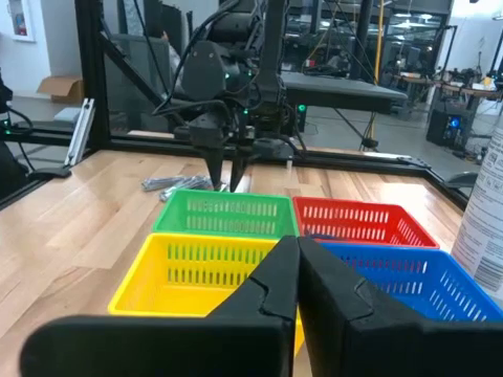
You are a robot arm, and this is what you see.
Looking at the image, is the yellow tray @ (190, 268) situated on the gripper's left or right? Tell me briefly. Left.
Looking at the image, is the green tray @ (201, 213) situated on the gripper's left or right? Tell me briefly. Left.
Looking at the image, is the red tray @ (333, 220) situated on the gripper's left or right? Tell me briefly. Right.
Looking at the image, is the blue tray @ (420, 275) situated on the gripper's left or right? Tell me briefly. Right.
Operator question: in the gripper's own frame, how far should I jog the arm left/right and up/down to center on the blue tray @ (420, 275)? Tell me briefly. It's 0.149 metres right and 0.155 metres down.
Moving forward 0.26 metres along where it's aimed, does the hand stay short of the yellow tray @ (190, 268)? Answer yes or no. no
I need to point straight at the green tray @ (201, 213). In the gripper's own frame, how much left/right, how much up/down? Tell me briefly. It's 0.100 metres left and 0.128 metres down.
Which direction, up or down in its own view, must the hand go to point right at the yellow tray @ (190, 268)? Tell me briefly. That's a move down.
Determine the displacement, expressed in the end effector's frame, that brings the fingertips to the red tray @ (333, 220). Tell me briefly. Go 0.075 metres right, 0.142 metres down and 0.320 metres forward.
